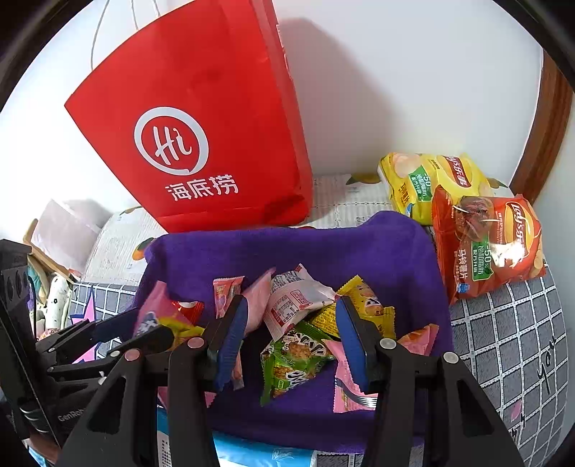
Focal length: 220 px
the surface at (x=378, y=324) ↔ the surface at (x=354, y=212) distance	0.176 meters.
viewer distance to the surface at (x=378, y=324)	0.140 meters.
viewer distance to the surface at (x=339, y=122)	0.271 meters.
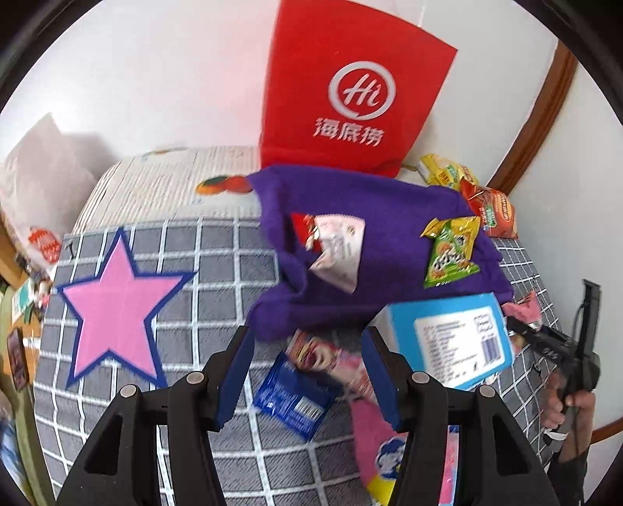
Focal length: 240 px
the surface at (x=275, y=277) ↔ the surface at (x=159, y=244) distance	0.137 meters.
viewer distance to the surface at (x=513, y=250)	0.387 meters.
viewer distance to the surface at (x=275, y=277)	0.240 meters.
